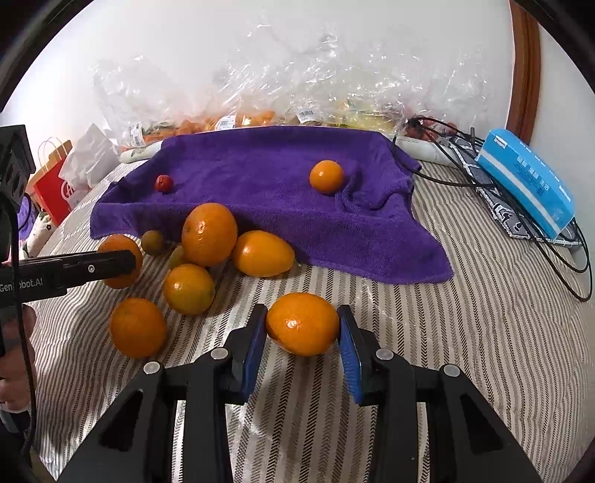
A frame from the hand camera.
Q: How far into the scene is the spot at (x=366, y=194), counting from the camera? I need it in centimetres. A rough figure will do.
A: 21 centimetres
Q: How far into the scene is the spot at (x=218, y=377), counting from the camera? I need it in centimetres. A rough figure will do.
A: 7 centimetres
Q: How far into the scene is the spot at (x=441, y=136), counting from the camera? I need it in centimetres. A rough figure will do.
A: 27 centimetres
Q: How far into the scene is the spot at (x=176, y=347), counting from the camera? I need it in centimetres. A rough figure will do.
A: 12 centimetres
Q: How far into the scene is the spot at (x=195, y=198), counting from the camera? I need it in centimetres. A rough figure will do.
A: 23 centimetres
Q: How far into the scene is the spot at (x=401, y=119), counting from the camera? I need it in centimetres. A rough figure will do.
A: 26 centimetres
